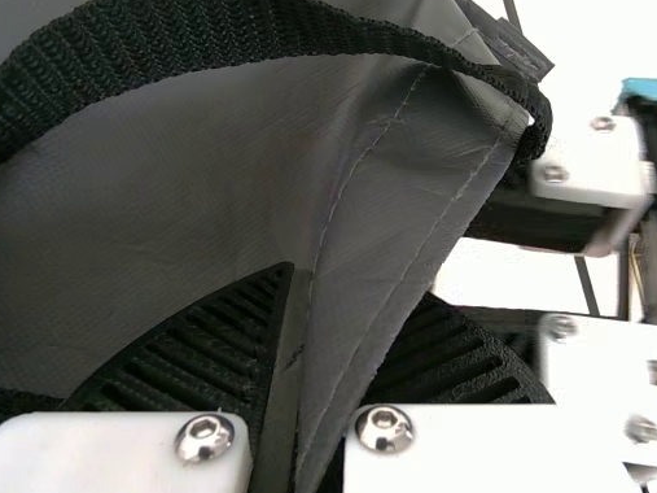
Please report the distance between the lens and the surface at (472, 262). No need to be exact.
approximately 42 centimeters
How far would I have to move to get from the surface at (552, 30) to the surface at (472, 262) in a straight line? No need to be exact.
approximately 29 centimeters
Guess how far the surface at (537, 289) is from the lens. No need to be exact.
approximately 46 centimeters
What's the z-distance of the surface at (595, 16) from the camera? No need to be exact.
approximately 57 centimeters
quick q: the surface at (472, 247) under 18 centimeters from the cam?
no
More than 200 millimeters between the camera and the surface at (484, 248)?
yes
